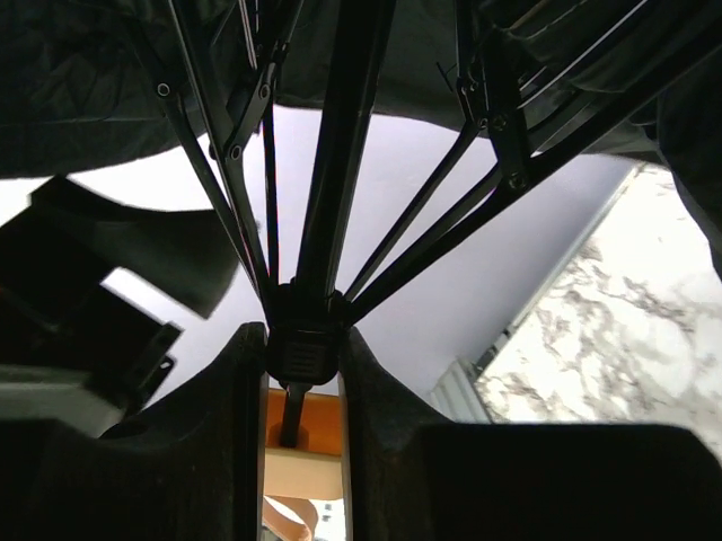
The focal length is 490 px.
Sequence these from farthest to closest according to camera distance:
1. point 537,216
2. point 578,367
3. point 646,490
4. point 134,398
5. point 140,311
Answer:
point 537,216 → point 578,367 → point 140,311 → point 134,398 → point 646,490

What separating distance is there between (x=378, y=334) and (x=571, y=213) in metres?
0.30

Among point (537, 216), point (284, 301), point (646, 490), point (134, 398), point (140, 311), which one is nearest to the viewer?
point (646, 490)

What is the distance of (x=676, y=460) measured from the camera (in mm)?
33

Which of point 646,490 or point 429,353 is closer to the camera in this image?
point 646,490

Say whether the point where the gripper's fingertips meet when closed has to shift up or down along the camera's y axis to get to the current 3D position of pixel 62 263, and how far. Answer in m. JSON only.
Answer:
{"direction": "up", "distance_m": 0.023}

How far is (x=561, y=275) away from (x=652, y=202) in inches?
5.02

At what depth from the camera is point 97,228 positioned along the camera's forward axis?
8.44 inches

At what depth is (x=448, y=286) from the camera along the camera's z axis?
68.0 centimetres

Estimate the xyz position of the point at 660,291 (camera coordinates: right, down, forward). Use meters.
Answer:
(0.287, 0.020, 0.491)

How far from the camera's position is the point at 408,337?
0.72m

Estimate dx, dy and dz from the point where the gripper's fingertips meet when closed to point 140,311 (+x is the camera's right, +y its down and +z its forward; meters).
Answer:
(-0.094, 0.001, 0.089)

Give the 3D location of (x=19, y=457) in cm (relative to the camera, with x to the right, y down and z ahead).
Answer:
(-2.3, 1.3, 3.1)

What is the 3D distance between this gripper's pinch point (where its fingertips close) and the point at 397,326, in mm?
562

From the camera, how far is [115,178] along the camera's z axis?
55.3 centimetres

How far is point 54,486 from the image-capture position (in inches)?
1.36

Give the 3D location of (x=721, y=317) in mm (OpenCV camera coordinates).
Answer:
(301, 39, 431)

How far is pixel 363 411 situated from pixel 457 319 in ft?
2.12

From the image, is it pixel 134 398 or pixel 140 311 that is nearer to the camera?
pixel 134 398

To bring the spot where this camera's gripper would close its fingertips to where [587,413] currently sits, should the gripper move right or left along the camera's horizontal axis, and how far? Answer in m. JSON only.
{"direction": "right", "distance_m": 0.243}

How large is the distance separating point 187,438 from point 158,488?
0.01m

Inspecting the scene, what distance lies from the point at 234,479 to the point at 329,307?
53mm

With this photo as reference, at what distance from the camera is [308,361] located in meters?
0.13

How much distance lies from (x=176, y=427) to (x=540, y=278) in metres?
0.66

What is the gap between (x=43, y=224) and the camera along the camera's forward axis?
0.720ft

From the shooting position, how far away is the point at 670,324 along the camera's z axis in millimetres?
468

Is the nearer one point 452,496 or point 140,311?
point 452,496
